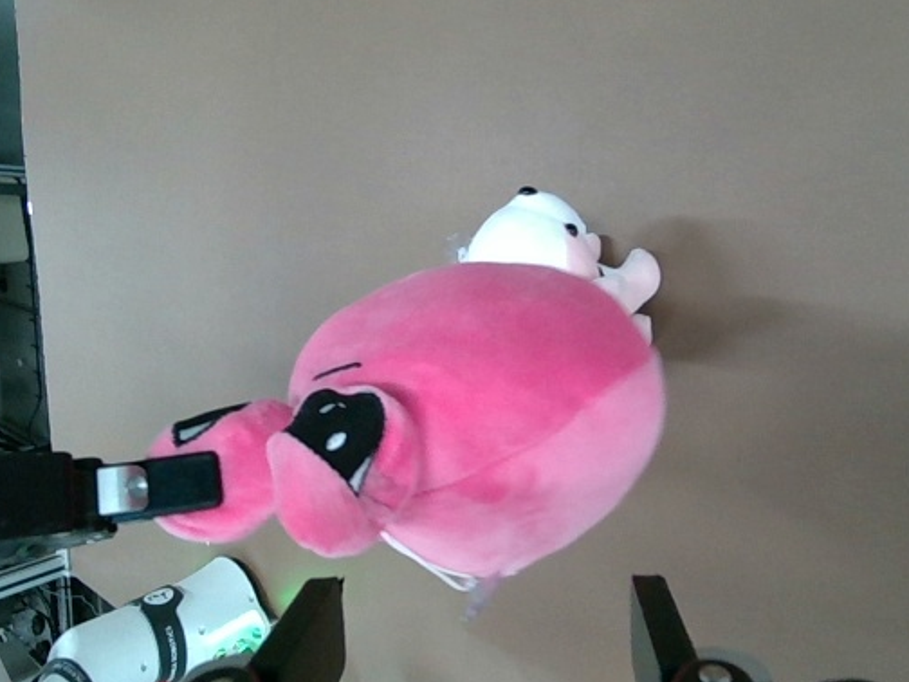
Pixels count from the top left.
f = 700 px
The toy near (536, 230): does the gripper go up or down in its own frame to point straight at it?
Go up.
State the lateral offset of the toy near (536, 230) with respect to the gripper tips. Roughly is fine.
Estimate: 2 cm right.
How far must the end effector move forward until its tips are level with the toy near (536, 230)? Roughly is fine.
34 cm or so.
